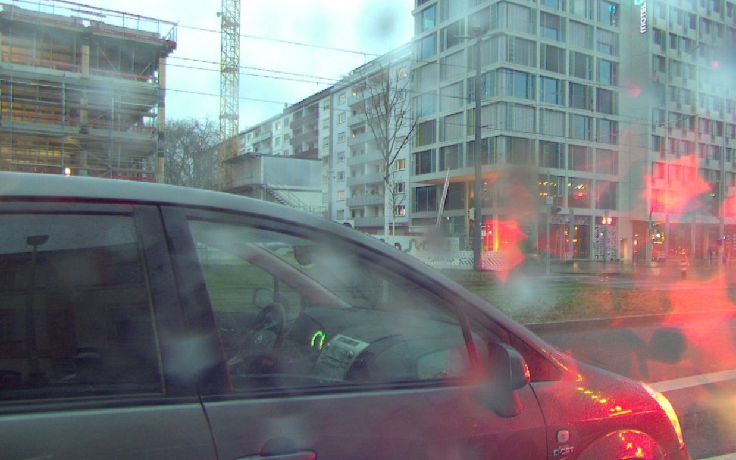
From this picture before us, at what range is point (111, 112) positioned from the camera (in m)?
46.9

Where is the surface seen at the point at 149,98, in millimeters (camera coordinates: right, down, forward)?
(-17499, -10036, 45915)

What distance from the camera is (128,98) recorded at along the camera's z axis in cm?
4601

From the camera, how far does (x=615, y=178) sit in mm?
65021

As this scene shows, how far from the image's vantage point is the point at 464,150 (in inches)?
2353

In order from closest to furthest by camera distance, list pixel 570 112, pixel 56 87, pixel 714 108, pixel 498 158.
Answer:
pixel 56 87 < pixel 498 158 < pixel 570 112 < pixel 714 108

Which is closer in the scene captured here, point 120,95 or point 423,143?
point 120,95

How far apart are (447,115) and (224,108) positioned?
988 inches

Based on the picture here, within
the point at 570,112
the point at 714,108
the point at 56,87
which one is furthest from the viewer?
the point at 714,108

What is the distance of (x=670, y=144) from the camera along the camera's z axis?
6755 cm

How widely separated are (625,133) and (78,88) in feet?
180

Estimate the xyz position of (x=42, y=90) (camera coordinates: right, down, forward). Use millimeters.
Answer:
(-24732, -10150, 43401)

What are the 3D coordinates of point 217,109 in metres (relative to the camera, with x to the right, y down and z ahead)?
(-17.19, -13.12, 65.87)

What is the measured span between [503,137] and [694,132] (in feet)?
93.5

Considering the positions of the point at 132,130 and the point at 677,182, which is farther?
the point at 677,182

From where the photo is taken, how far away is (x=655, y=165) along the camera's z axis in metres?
66.6

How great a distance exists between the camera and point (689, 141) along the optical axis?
6893 centimetres

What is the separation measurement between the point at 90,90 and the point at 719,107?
69.2 metres

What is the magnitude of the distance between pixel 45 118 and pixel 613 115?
2187 inches

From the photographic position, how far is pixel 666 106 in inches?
2611

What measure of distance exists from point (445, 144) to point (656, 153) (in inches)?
924

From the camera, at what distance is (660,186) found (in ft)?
216
